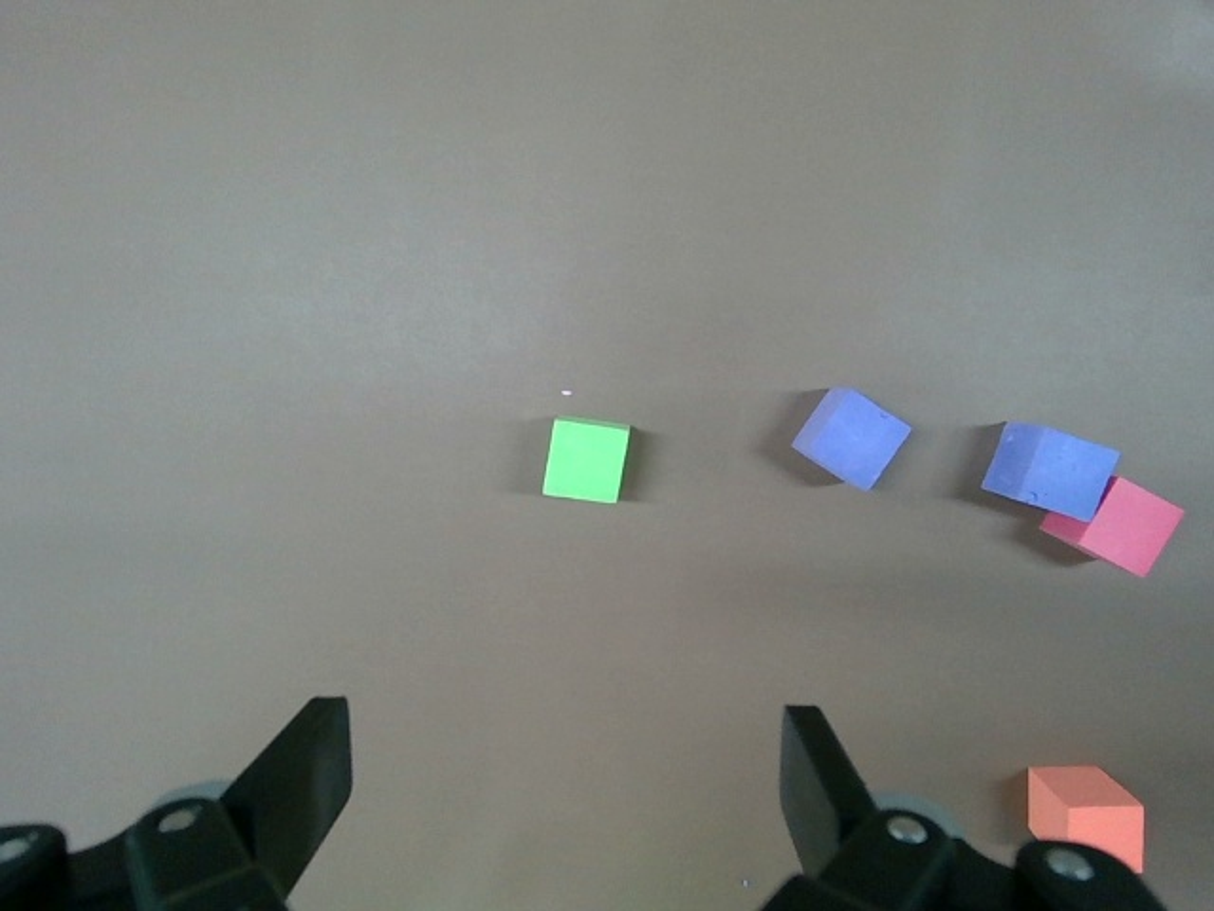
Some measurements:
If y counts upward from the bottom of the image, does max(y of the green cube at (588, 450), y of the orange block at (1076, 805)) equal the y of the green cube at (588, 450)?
yes
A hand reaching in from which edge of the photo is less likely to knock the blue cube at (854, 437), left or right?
left
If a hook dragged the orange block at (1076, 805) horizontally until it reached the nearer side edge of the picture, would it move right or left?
right
